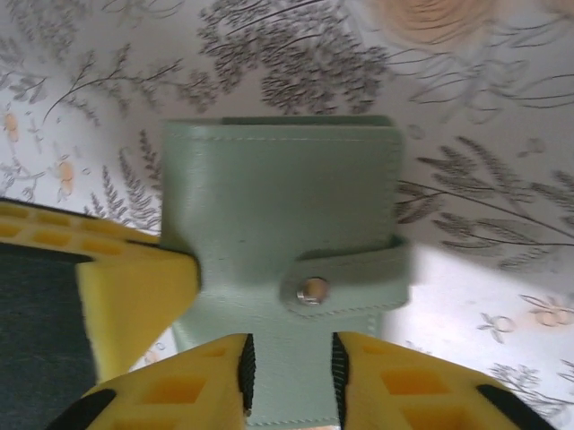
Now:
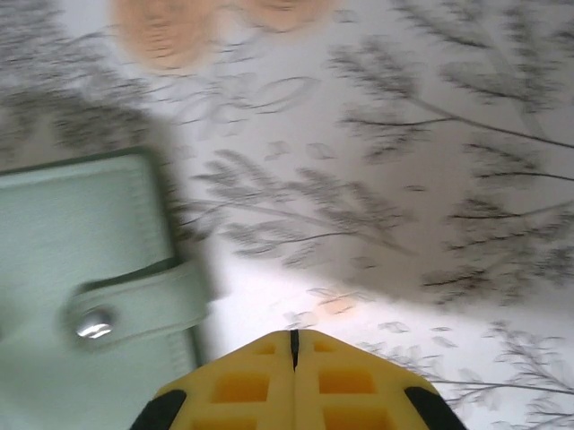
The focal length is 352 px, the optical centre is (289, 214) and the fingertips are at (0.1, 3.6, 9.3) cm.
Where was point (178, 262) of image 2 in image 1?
[395, 244]
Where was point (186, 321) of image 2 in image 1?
[390, 303]
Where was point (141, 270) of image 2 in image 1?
[363, 246]
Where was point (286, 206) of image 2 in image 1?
[521, 207]
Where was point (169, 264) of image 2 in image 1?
[386, 244]
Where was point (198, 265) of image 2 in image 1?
[407, 250]
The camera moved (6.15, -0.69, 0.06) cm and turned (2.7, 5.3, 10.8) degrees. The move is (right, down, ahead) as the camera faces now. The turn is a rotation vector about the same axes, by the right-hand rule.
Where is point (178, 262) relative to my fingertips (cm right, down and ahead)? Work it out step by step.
Match in image 1: (395, 244)
Lens distortion: small
With the camera's turn undone = (395, 244) rotated by (-2.7, -5.3, -10.8) degrees = (366, 243)
Disparity in x = 366 - 178 = 188 px
Pixels from centre = 366 - 289 = 77 px
Depth = (focal length · move right - pixels from centre · move ahead) / disparity = (352 · 6.15 - 77 · 0.06) / 188 = (2164.8 - 4.62) / 188 = 2160.18 / 188 = 11.5 cm
Right of the camera = (x - centre x) · depth / focal length = (178 - 289) · 11.5 / 352 = -3.6 cm
Down from the camera = (y - centre y) · depth / focal length = (262 - 214) · 11.5 / 352 = 1.6 cm
Offset = (right, down, depth) - fingertips = (-3.6, 1.6, 11.5) - (0.1, 3.6, 9.3) = (-3.7, -2.0, 2.2) cm
Would the fingertips close on that exact spot? no
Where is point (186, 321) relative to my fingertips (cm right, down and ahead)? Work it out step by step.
Match in image 1: (390, 303)
Lens distortion: small
With the camera's turn undone = (390, 303) rotated by (-2.7, -5.3, -10.8) degrees = (373, 301)
Disparity in x = 373 - 186 = 187 px
Pixels from centre = 373 - 289 = 84 px
Depth = (focal length · move right - pixels from centre · move ahead) / disparity = (352 · 6.15 - 84 · 0.06) / 187 = (2164.8 - 5.04) / 187 = 2159.76 / 187 = 11.5 cm
Right of the camera = (x - centre x) · depth / focal length = (186 - 289) · 11.5 / 352 = -3.4 cm
Down from the camera = (y - centre y) · depth / focal length = (321 - 214) · 11.5 / 352 = 3.5 cm
Offset = (right, down, depth) - fingertips = (-3.4, 3.5, 11.5) - (0.1, 3.6, 9.3) = (-3.5, -0.1, 2.2) cm
Would the fingertips close on that exact spot? no
